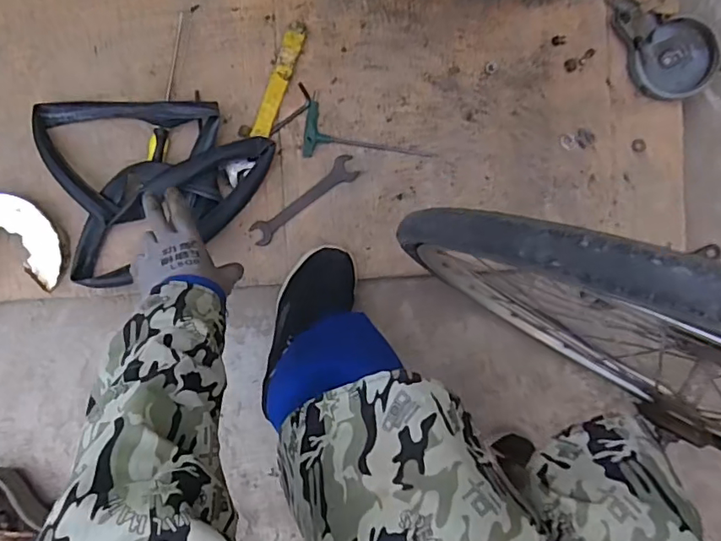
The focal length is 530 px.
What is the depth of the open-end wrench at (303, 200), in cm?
76.0
